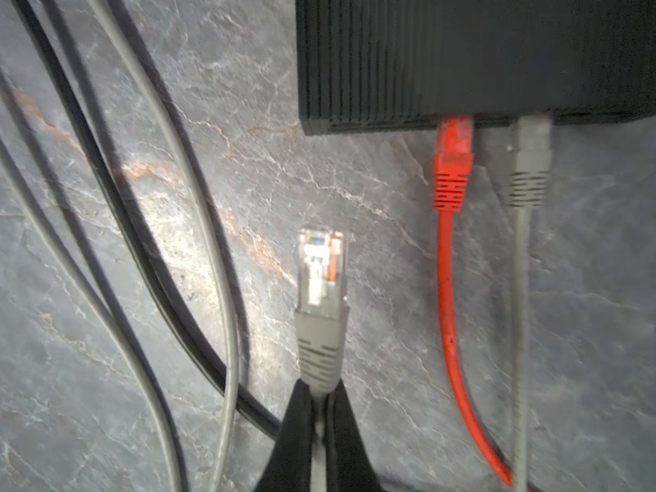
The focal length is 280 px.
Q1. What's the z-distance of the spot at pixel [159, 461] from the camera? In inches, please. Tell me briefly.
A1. Depth: 6.5 inches.

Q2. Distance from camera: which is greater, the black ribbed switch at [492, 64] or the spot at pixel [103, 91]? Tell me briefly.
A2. Looks like the spot at pixel [103, 91].

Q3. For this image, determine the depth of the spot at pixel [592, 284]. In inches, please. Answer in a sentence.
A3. The camera is 5.4 inches from the spot at pixel [592, 284].

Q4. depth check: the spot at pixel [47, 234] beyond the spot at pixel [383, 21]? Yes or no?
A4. Yes

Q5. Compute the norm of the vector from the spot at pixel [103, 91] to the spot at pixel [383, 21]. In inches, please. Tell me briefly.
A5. Somewhere around 5.2 inches.

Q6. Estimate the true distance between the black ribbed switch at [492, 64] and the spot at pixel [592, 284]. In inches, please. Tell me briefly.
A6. Approximately 4.3 inches.

